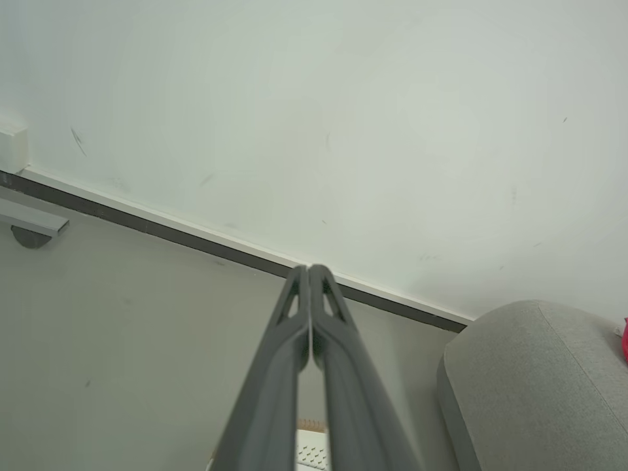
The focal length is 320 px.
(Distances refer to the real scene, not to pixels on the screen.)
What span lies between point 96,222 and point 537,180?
99.1 cm

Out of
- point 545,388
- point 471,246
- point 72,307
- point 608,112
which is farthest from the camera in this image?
point 471,246

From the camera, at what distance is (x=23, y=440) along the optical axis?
378mm

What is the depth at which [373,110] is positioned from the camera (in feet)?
2.02

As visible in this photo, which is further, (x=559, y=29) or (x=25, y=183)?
(x=25, y=183)

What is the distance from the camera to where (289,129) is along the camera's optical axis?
24.90 inches

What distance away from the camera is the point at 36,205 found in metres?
0.66

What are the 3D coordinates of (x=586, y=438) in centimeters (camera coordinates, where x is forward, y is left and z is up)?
(40.7, -36.5, -27.1)

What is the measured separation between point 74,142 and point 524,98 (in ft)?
2.90

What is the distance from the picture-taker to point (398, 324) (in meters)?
0.90

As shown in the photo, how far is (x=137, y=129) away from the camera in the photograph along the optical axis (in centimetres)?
62.1

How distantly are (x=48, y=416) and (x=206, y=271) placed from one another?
0.40 meters

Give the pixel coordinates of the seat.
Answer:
(530, 386)

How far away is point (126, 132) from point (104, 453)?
56.2 centimetres

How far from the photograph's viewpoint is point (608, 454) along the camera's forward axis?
1.254 ft

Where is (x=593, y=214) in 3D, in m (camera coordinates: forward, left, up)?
(0.750, -0.653, 0.050)

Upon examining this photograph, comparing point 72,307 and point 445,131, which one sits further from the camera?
point 445,131

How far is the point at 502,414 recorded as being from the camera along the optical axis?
513 mm
